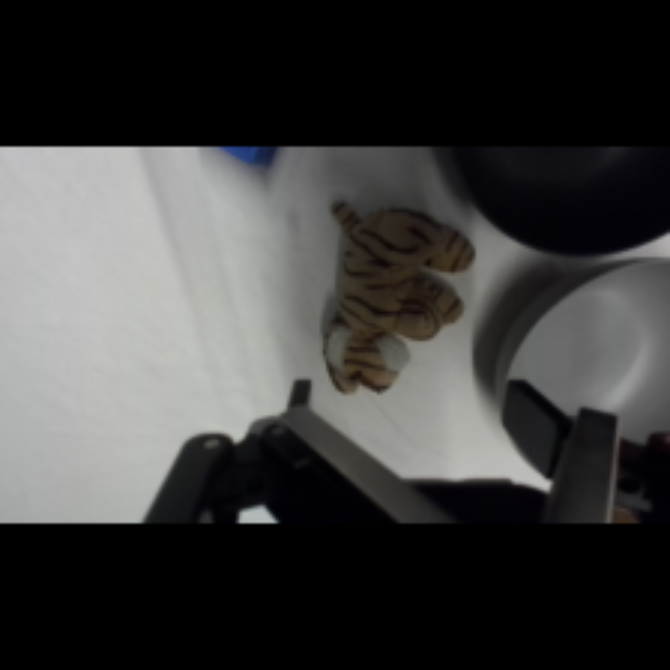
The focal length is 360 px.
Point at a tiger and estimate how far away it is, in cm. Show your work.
Location: (384, 291)
Edge pixels: (393, 381), (405, 211)
Size in pixels = sqrt((405 - 393)^2 + (381 - 211)^2) = 170 px
True size: about 12.4 cm
Distance = focal length * true size / size in pixels = 360 * 12.4 / 170 = 26.3 cm
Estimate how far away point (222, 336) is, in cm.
30.6
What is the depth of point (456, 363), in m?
0.31
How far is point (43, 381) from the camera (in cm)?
32.4
